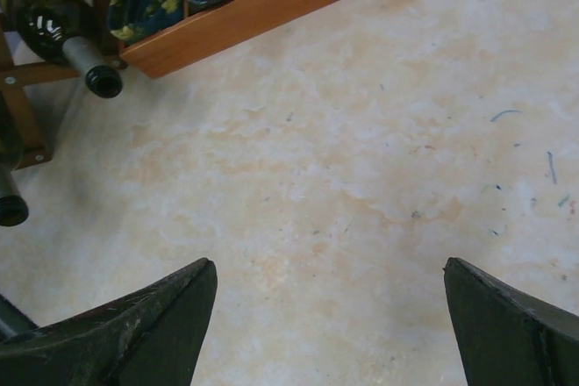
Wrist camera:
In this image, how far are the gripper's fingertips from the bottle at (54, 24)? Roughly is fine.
40 cm
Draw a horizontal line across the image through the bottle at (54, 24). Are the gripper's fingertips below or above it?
below
